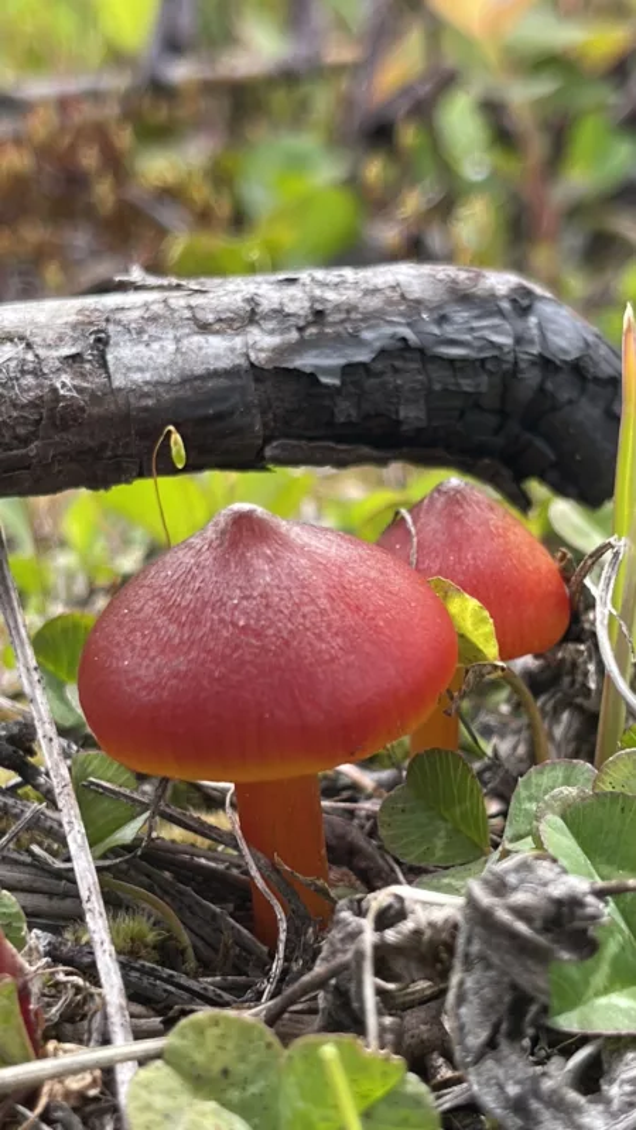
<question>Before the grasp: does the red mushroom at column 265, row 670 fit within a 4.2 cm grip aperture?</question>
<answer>Yes.</answer>
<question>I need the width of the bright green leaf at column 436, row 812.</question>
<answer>About 1 cm.</answer>
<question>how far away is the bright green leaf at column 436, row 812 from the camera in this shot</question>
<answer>About 15 cm.</answer>
